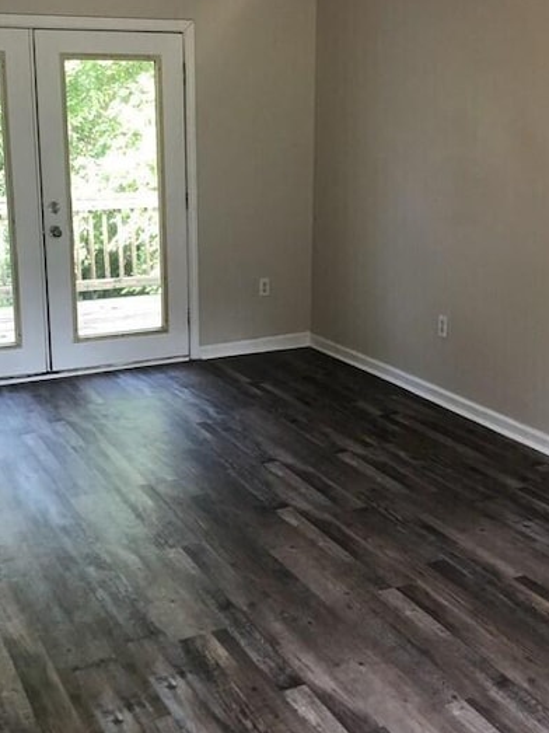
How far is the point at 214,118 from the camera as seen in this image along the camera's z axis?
18.3ft

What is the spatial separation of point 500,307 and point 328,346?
1.71m

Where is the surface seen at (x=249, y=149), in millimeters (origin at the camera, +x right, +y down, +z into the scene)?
(-154, -1362, 5744)

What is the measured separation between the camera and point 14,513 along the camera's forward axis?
3.73 metres

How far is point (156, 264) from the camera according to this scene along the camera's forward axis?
5.67 meters

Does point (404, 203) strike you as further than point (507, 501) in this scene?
Yes

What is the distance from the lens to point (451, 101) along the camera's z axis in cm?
468

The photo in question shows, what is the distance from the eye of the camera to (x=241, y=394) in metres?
5.23

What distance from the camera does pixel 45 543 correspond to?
348 cm

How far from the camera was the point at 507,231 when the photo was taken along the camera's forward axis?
14.5ft

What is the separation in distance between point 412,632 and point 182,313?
3.31m

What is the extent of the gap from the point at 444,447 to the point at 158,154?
97.0 inches

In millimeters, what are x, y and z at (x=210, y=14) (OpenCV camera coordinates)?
(-379, -2088, 5421)

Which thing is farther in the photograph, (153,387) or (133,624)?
(153,387)

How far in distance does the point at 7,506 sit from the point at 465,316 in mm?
2469

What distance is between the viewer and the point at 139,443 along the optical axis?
449cm

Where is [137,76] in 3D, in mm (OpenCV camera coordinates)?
(-798, -1694, 5334)

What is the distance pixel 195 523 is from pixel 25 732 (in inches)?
51.0

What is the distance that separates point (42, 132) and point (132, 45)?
2.40ft

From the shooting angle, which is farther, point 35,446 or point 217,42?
point 217,42

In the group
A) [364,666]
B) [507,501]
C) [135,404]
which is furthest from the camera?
[135,404]

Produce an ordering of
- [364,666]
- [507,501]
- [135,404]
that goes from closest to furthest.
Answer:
[364,666] → [507,501] → [135,404]

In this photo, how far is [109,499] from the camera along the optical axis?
12.7 ft
